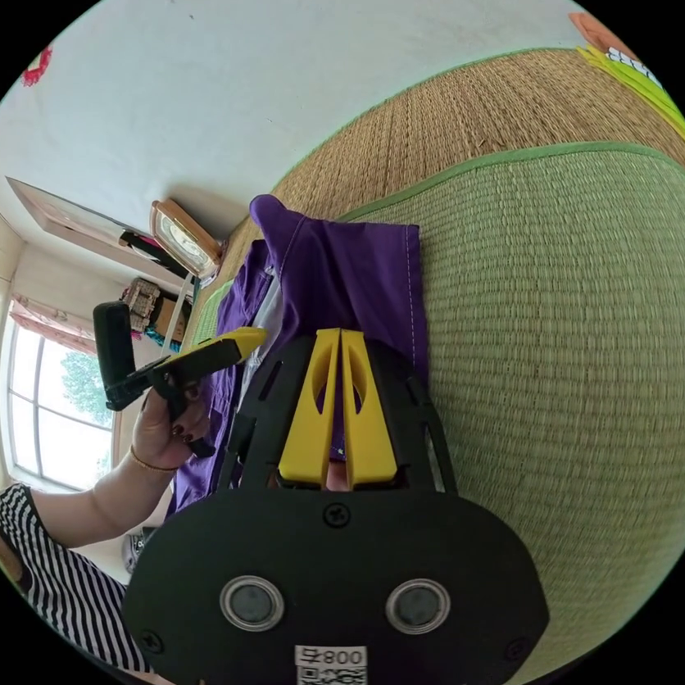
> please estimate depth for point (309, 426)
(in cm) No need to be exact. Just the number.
7
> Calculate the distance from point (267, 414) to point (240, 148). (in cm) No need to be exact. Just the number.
56
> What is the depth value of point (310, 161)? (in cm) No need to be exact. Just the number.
35
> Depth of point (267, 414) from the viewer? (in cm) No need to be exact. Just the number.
7
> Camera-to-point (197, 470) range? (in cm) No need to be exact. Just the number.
30
